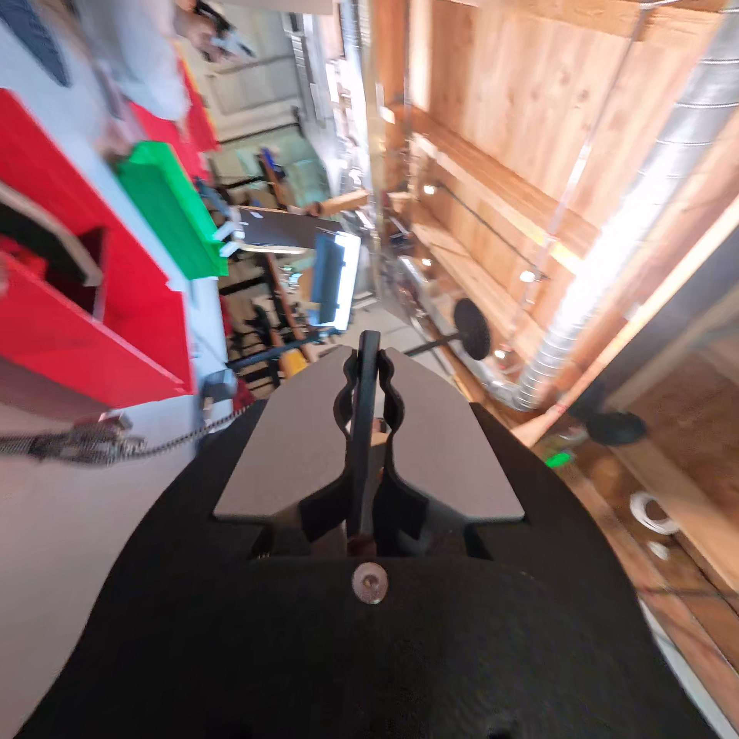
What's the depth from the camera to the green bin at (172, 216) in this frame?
29.1 inches
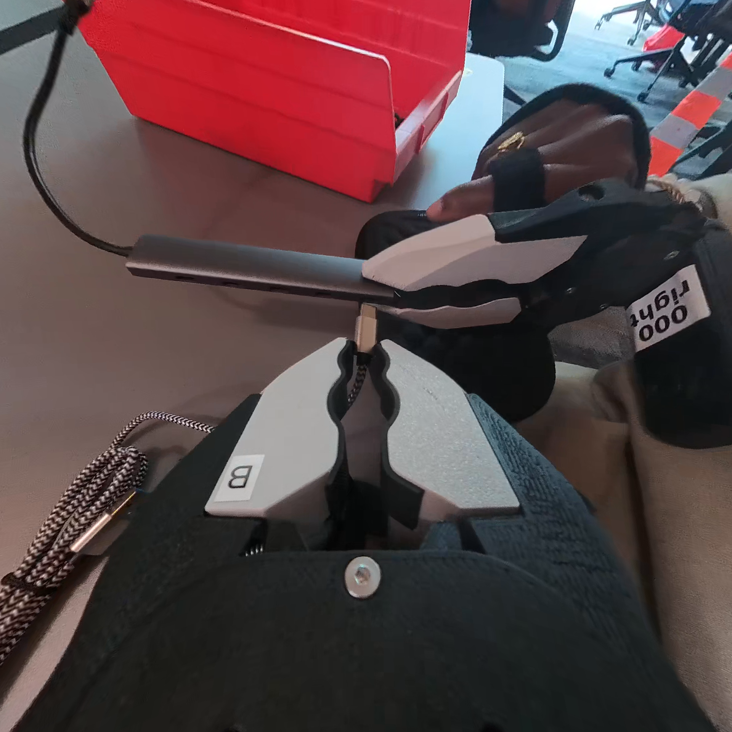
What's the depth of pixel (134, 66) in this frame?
10.2 inches
